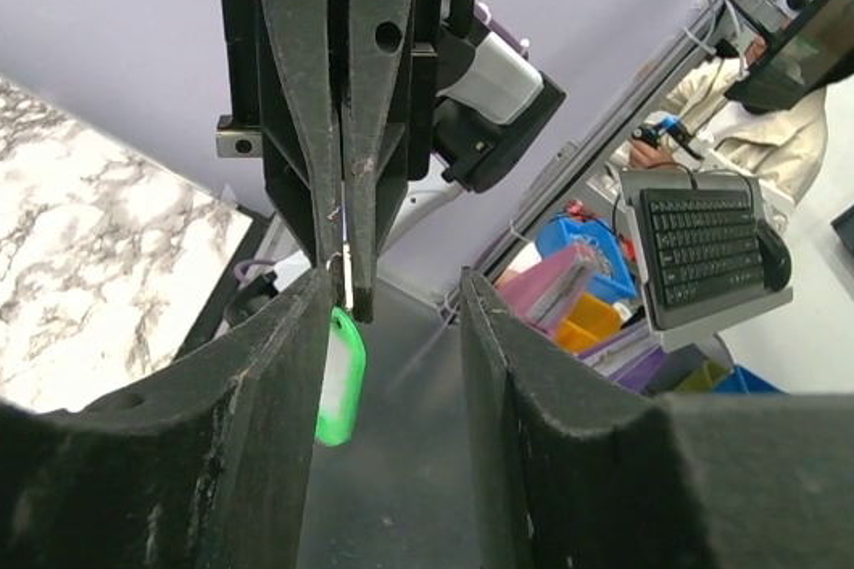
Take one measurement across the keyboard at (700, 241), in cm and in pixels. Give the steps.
Real size ~ 14.5 cm
Edges: (694, 189), (710, 312)
Size in pixels = sqrt((710 - 694)**2 + (312 - 189)**2) = 124 px
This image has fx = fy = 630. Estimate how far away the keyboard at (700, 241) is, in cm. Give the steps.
Depth = focal length * real size / size in pixels = 630 * 14.5 / 124 = 73.7 cm
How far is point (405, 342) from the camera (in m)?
0.871
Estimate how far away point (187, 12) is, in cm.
77.9
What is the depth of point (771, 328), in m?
2.578
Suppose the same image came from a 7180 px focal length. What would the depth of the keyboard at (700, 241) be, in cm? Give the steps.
Depth = focal length * real size / size in pixels = 7180 * 14.5 / 124 = 839.6 cm
